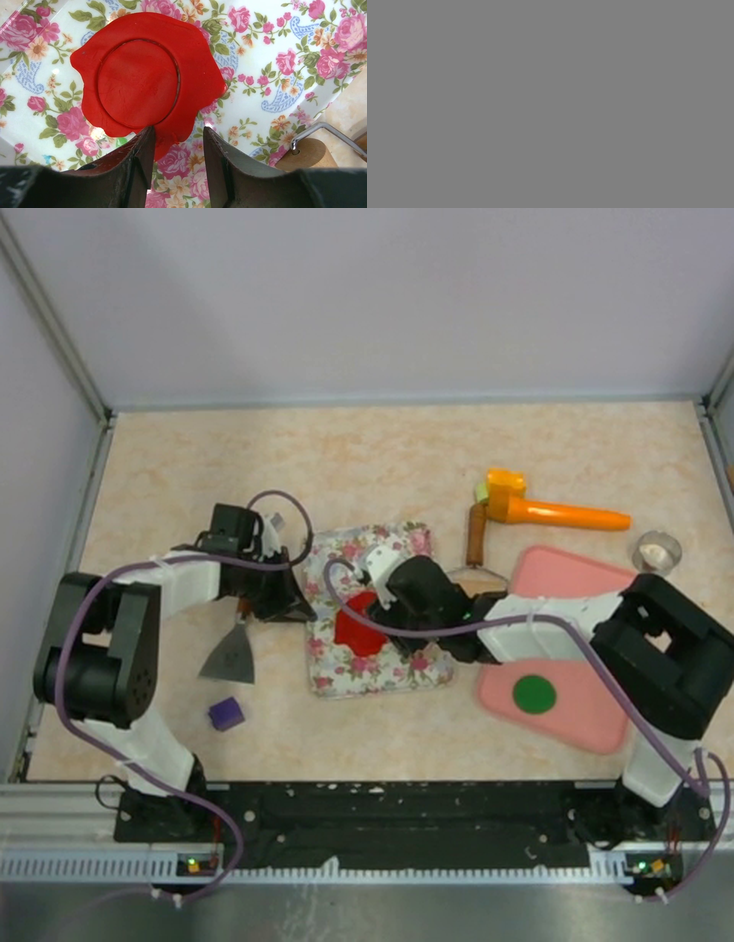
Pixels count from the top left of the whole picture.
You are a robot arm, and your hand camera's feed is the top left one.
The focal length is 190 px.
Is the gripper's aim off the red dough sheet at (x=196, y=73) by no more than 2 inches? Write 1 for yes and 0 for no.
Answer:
1
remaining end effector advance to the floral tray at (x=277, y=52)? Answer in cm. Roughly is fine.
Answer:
5 centimetres.
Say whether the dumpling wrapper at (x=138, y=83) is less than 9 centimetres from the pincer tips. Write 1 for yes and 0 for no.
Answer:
1
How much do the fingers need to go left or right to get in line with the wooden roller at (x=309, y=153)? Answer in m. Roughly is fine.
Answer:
0.09 metres right.
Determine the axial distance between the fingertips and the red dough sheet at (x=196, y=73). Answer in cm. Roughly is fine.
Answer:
3 centimetres.
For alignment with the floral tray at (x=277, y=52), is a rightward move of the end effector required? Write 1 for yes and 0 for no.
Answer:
1
